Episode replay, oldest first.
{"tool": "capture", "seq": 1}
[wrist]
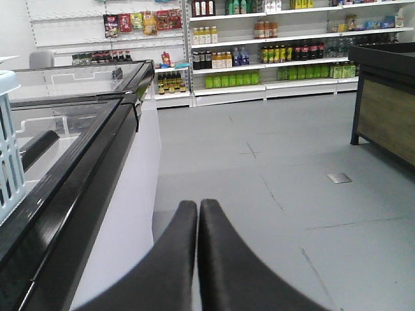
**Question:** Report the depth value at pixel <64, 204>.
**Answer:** About 39 centimeters from the camera.

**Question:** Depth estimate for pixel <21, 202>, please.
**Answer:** Maybe 39 centimeters.

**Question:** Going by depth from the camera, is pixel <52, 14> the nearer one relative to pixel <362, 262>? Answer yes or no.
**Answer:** No

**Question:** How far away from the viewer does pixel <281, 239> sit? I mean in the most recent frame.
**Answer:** It's 158 centimeters away.

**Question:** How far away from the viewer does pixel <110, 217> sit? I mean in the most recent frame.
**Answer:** That's 58 centimeters.

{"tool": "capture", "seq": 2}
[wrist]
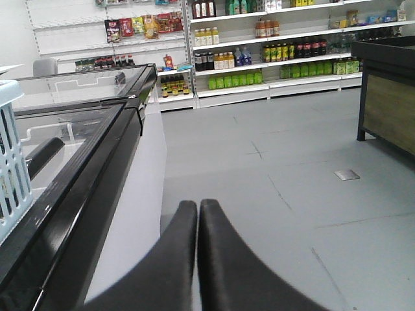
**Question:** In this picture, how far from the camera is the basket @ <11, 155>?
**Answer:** About 36 centimeters.

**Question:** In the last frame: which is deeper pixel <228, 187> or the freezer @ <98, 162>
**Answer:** That would be pixel <228, 187>.

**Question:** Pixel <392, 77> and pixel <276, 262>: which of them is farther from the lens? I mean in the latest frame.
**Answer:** That would be pixel <392, 77>.

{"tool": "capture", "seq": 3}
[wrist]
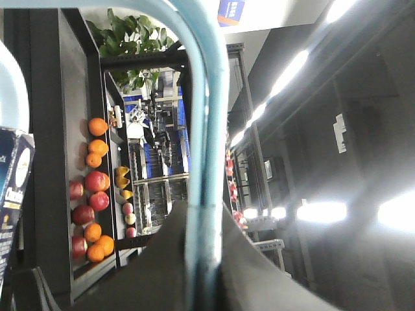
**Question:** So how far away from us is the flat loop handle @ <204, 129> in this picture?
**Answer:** Approximately 12 centimeters.

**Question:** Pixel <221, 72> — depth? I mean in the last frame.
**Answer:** About 10 centimeters.

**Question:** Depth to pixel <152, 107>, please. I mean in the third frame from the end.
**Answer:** Approximately 161 centimeters.

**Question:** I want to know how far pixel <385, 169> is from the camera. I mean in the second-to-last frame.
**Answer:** Pixel <385, 169> sits about 209 centimeters away.

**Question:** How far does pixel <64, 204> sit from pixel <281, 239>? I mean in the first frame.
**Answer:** approx 138 centimeters

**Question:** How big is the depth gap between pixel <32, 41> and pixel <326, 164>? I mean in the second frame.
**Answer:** Estimated 180 centimeters.

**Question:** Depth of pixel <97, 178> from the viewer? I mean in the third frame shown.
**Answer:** I'd say 152 centimeters.

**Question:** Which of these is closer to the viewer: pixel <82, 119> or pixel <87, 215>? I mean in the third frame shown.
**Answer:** Pixel <87, 215> is the nearer one.

